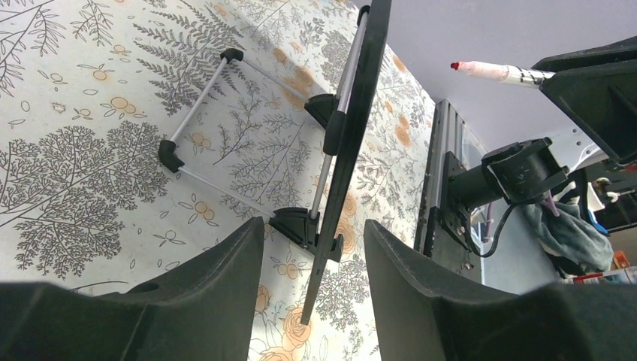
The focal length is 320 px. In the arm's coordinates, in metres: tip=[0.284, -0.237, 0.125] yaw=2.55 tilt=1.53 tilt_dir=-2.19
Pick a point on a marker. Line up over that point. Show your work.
Marker: pixel (509, 74)
Going straight down, the gripper lands at: (212, 289)
Offset right in the picture ≈ 0.068 m
Offset up in the picture ≈ 0.080 m
Picture right, in the arm's axes = (cos(yaw), sin(yaw)) = (cos(2.55), sin(2.55)) = (-0.830, 0.558)
Picture up, in the arm's axes = (-sin(yaw), cos(yaw)) = (-0.558, -0.830)
Move = offset right × picture right + offset up × picture up = 0.068 × (-0.830, 0.558) + 0.080 × (-0.558, -0.830) = (-0.101, -0.028) m
New position = tip + move = (0.284, -0.237) + (-0.101, -0.028) = (0.183, -0.265) m
Length of the move = √((-0.101)² + (-0.028)²) = 0.105 m
Lined up before the move (within 0.02 m)? 0.105 ≥ 0.02, so no
